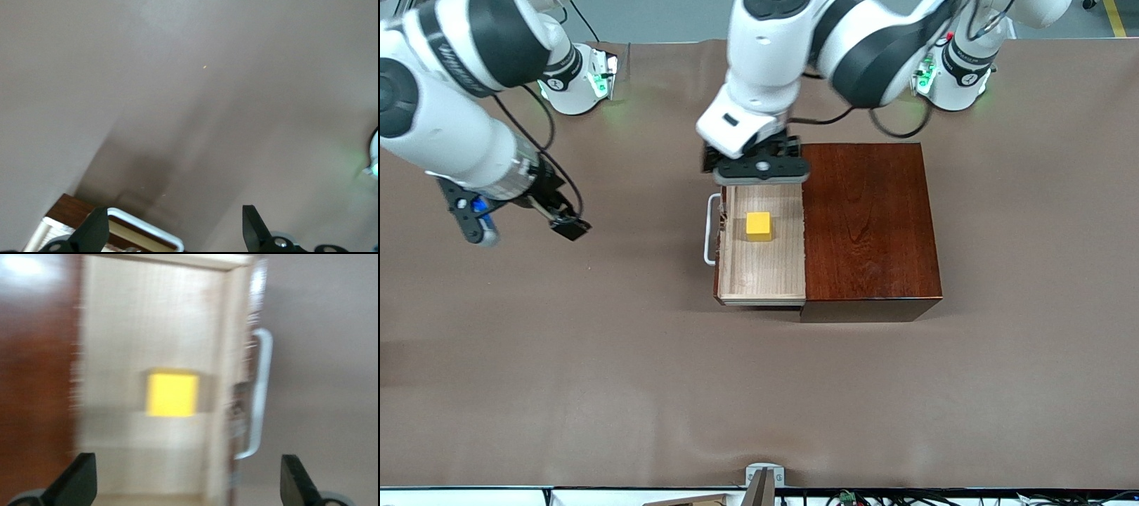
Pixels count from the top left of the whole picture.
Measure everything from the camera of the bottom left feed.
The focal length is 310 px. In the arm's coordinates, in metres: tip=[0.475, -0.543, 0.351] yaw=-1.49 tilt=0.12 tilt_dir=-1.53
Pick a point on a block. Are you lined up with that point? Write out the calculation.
Block: at (172, 393)
Where the gripper would land: (178, 391)
Offset right in the image ≈ -0.007 m
Offset up in the image ≈ -0.002 m
Image right, in the arm's axes = (cos(yaw), sin(yaw)) = (cos(-1.49), sin(-1.49)) = (0.081, -0.997)
Image up, in the arm's axes = (-sin(yaw), cos(yaw)) = (0.997, 0.081)
Move = offset right * image right + offset up * image up = -0.007 * (0.081, -0.997) + (-0.002) * (0.997, 0.081) = (-0.003, 0.007) m
Goal = tip + move = (0.475, -0.543) + (-0.003, 0.007) = (0.472, -0.536) m
Length of the move = sqrt((-0.003)^2 + 0.007^2) = 0.008 m
Lined up (within 0.02 m)? 0.008 < 0.02, so yes
